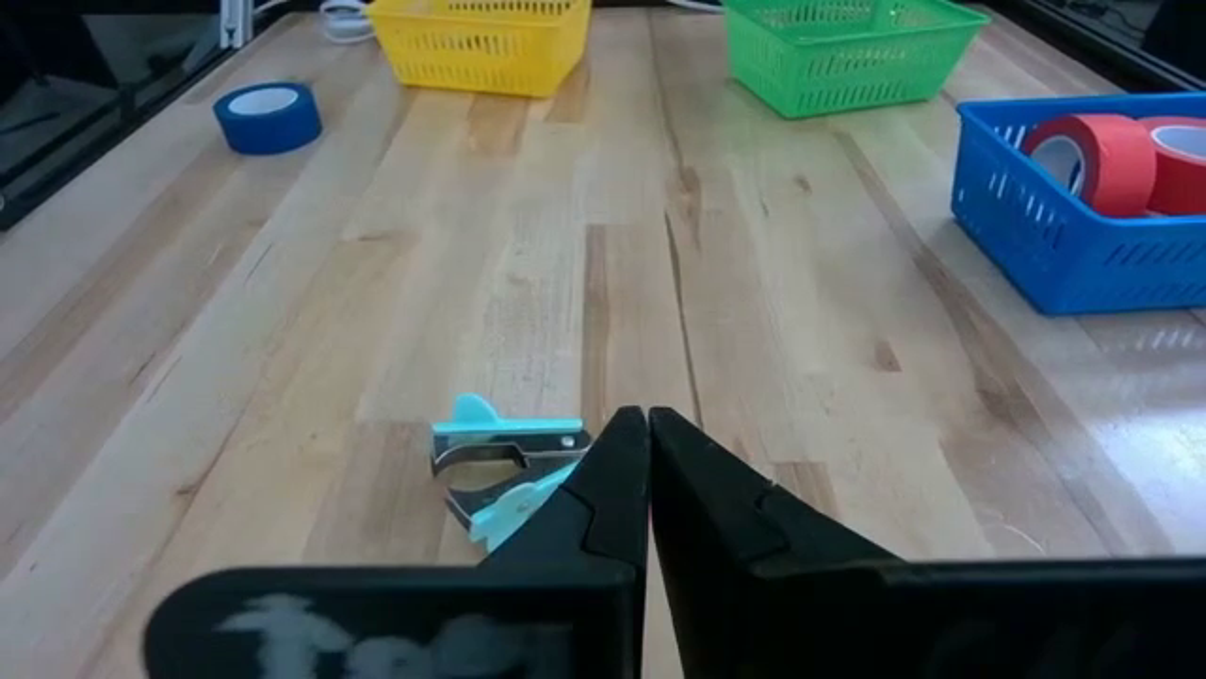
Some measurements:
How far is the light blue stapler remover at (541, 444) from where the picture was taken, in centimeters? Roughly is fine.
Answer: 21
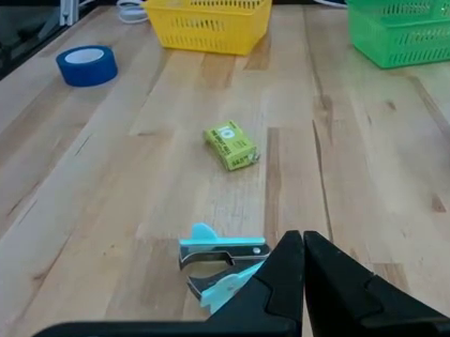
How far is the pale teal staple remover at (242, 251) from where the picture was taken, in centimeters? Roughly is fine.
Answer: 21
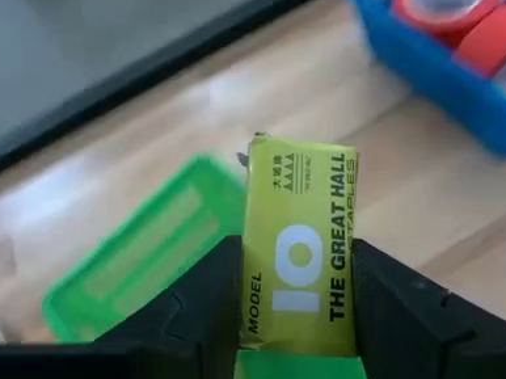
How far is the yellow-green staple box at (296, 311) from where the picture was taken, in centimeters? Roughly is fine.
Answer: 9
